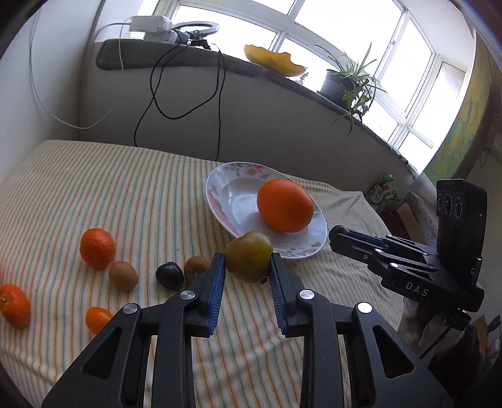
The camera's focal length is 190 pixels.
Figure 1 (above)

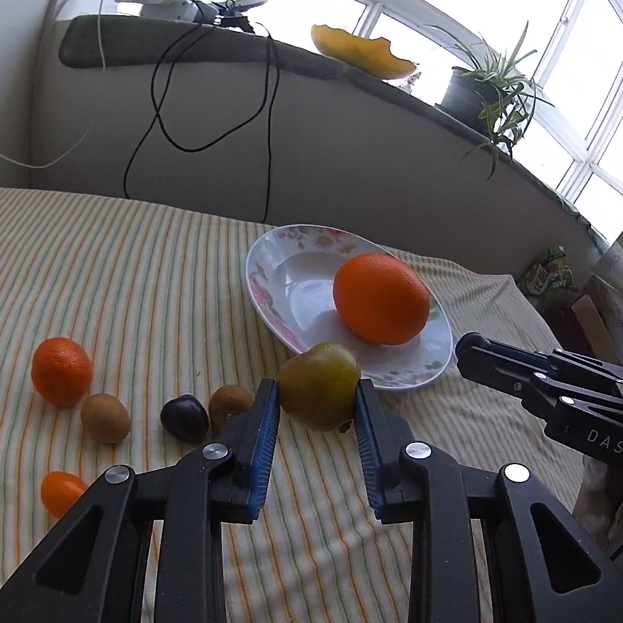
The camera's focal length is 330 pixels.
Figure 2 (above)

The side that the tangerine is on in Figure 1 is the left.
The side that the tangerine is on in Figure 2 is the left.
